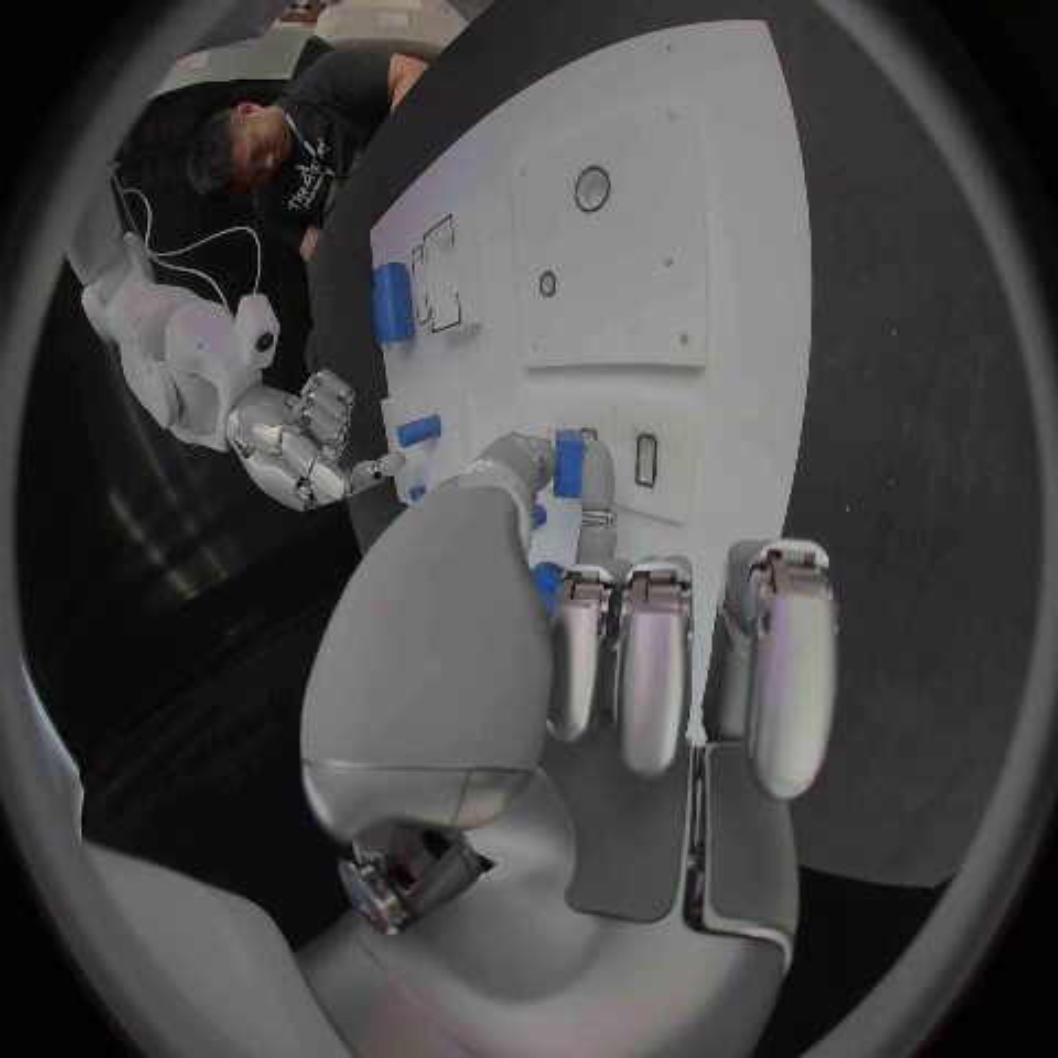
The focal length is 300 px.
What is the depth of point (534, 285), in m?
0.158
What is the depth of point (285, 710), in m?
0.731
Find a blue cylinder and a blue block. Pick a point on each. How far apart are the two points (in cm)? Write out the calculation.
Blue cylinder: pixel (417, 430), depth ≈ 23.4 cm
Blue block: pixel (391, 296), depth ≈ 22.6 cm
Offset across the image ≈ 11.2 cm
Depth offset = 23.4 - 22.6 = 0.8 cm
Straight-line distance = √(offset across the image² + depth offset²) = √(11.2² + 0.8²) = 11.2 cm
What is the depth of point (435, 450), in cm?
26.8
